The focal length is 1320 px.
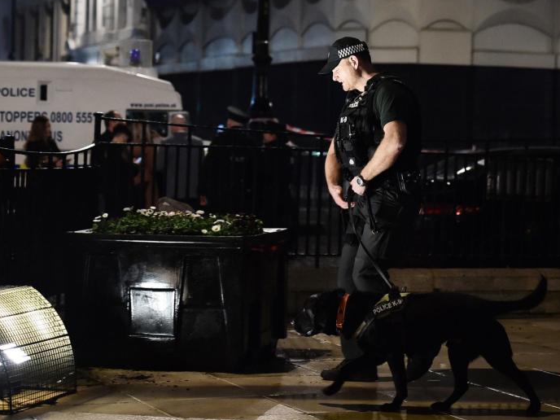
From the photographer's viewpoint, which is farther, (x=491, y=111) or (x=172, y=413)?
(x=491, y=111)

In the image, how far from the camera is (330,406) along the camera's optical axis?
714 cm

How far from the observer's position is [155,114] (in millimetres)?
22238

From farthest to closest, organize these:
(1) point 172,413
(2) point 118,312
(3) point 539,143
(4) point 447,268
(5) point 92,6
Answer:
1. (5) point 92,6
2. (3) point 539,143
3. (4) point 447,268
4. (2) point 118,312
5. (1) point 172,413

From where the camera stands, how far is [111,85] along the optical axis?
2200 cm

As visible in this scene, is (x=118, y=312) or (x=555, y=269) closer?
(x=118, y=312)

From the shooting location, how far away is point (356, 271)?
7.53 meters

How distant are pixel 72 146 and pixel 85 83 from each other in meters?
1.06

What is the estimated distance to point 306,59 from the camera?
29.4 meters

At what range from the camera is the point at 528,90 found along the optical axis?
1132 inches

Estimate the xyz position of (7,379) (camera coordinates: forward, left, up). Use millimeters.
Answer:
(6732, 1388, -865)

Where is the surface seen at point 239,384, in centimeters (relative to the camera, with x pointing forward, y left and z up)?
(775, 24, -102)

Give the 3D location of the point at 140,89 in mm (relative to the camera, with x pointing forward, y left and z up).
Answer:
(22143, 2339, 2025)

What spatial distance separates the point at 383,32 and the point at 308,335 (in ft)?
70.4

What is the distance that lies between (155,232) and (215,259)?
44 centimetres

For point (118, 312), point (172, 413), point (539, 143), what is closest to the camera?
point (172, 413)

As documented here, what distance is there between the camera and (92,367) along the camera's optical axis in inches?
323

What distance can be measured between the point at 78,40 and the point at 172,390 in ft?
132

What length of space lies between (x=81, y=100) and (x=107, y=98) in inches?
16.6

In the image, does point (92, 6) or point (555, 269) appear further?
point (92, 6)

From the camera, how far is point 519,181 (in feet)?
37.6

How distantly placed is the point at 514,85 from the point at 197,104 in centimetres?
977

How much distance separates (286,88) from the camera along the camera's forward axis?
30318mm
